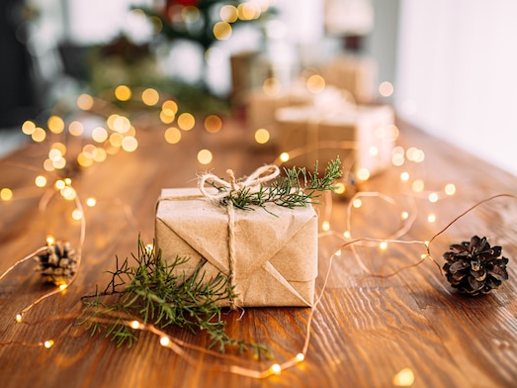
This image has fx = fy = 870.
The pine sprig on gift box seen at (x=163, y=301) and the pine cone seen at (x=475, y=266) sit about 225 mm from each other.
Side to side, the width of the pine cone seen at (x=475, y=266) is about 44 mm.
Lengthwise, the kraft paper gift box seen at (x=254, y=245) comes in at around 117 mm.
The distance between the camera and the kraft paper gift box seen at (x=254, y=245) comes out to 601 mm.
